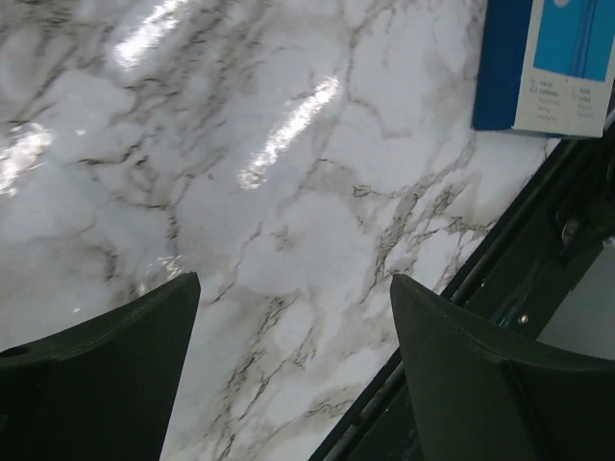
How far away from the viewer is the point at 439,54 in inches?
9.89

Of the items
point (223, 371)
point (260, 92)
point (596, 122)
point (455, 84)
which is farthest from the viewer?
point (596, 122)

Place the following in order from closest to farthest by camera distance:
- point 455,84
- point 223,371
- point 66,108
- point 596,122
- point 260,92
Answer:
point 66,108
point 260,92
point 223,371
point 455,84
point 596,122

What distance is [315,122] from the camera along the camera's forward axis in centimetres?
22.0

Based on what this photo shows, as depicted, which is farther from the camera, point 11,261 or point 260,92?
point 260,92

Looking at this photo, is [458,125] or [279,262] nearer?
[279,262]

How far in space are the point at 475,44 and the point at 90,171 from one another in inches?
10.21

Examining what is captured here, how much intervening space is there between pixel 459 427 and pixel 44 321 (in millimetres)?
186

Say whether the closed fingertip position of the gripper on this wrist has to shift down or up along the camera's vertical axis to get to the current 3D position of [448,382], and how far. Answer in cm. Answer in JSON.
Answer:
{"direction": "down", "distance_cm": 1.7}

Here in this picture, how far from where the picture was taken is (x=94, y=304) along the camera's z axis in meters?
0.19

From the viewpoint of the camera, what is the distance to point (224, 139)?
198mm

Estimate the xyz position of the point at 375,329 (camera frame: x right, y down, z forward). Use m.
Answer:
(0.049, 0.071, 0.283)

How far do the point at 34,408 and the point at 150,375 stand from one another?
0.05 meters

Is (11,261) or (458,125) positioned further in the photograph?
(458,125)

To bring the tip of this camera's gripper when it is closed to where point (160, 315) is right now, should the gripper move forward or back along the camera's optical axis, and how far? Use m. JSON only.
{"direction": "back", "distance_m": 0.034}

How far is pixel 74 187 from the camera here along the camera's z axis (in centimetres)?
17.1

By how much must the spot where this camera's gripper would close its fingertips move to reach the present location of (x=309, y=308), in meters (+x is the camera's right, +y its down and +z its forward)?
(0.006, 0.030, 0.100)

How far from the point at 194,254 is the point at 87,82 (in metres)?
0.09

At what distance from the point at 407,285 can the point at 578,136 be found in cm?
26.4

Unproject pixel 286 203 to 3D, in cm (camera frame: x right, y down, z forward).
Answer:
(-1.4, -1.9, 22.4)

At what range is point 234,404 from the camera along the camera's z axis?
0.784 ft

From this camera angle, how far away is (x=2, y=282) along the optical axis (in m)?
0.17

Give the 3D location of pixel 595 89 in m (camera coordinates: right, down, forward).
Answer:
(0.217, -0.111, 0.283)

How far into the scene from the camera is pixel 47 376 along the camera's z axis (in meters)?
0.07

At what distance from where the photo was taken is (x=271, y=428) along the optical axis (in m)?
0.26

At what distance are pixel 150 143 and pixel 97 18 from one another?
0.06m

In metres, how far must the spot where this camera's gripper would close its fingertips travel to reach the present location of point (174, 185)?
0.09
